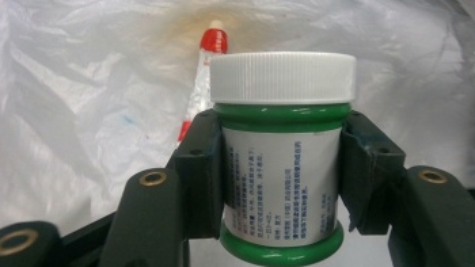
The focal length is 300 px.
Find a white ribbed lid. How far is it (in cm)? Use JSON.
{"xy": [277, 79], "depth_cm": 8.1}
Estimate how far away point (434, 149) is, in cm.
22.3
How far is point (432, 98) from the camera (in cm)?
25.8
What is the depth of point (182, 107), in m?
0.217
